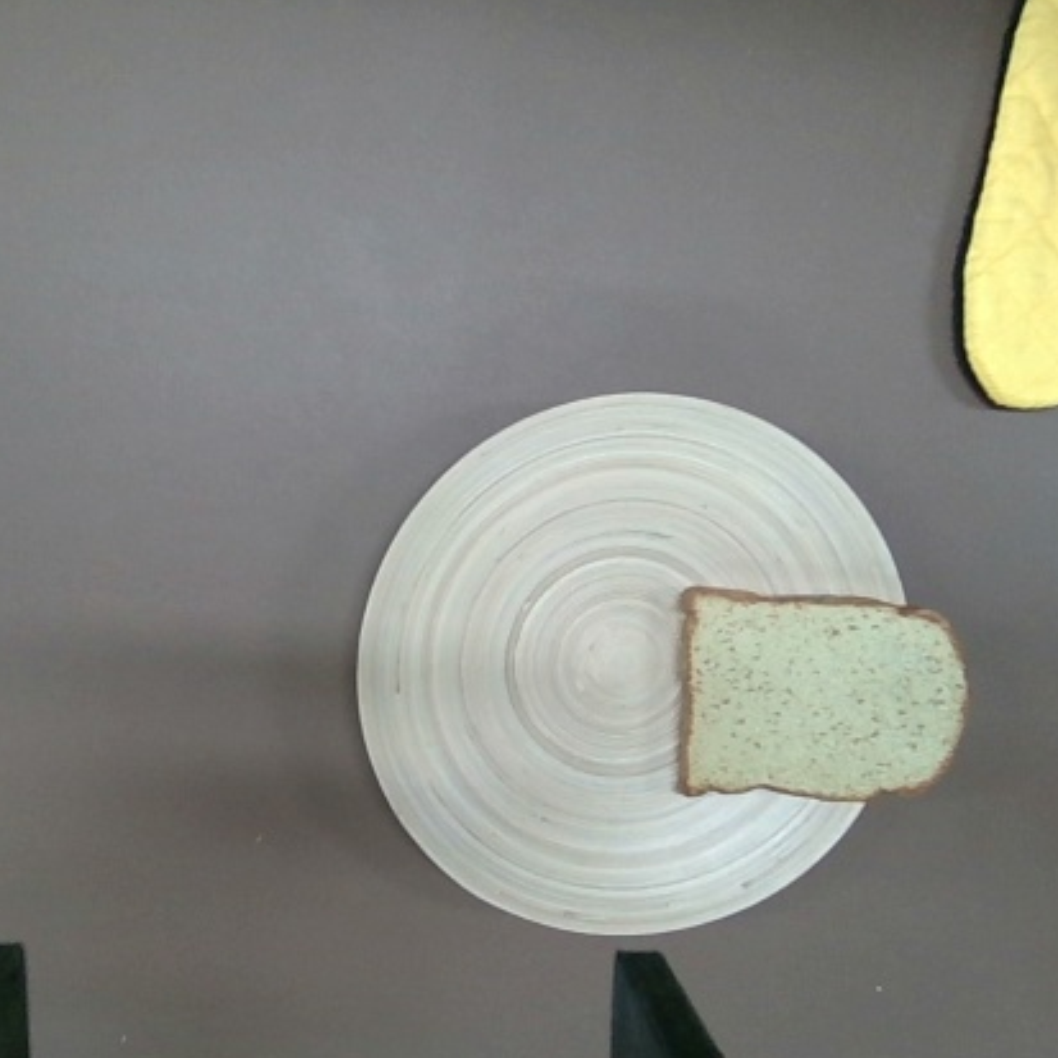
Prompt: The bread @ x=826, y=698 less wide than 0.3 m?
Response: yes

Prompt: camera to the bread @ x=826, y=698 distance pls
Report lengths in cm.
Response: 52.4 cm

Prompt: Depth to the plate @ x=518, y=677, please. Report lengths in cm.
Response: 55.8 cm

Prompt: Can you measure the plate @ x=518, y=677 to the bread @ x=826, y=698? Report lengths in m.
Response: 0.163 m

